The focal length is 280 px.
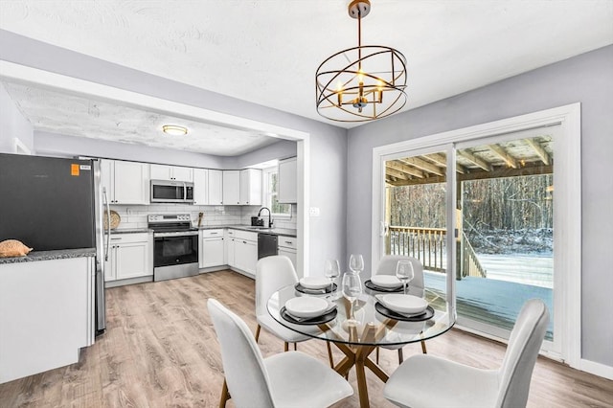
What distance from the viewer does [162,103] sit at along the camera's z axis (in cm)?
258

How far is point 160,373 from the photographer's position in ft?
7.29

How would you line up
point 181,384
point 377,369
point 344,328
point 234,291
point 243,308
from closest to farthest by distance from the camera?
1. point 344,328
2. point 377,369
3. point 181,384
4. point 243,308
5. point 234,291

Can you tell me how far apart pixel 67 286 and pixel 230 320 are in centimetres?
206

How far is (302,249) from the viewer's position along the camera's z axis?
367cm

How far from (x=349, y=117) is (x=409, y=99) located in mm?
829

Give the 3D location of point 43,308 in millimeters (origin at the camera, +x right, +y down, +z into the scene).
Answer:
(-2011, 802, 2172)

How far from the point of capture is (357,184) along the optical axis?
4031 millimetres

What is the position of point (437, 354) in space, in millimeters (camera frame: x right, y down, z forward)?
(1139, 1315, 2475)

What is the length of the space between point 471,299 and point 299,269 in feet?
6.47

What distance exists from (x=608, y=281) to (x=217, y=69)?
11.5 ft

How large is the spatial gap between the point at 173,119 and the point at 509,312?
4412 mm

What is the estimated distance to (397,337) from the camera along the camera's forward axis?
1328 millimetres

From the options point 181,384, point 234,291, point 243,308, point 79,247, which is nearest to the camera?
point 181,384

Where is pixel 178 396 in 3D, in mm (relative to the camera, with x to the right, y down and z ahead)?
(-875, 1314, 1942)

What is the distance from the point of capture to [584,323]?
2209mm

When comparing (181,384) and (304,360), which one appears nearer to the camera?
(304,360)

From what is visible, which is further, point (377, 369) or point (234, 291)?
point (234, 291)

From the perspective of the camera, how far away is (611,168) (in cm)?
211

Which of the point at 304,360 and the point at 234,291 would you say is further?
the point at 234,291

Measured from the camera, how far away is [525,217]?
104 inches

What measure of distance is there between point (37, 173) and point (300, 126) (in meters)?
2.63

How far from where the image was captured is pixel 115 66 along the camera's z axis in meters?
2.36
